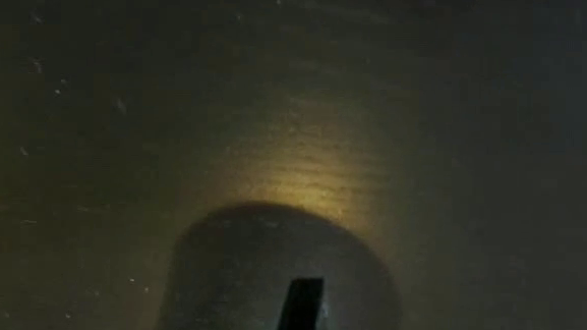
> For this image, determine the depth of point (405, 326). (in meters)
0.283 m
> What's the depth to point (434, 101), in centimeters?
23.3 cm
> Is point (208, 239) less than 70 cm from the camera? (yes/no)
Yes
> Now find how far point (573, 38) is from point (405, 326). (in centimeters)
12.9 cm
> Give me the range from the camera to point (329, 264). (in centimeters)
27.7 cm
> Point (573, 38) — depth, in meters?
0.212 m
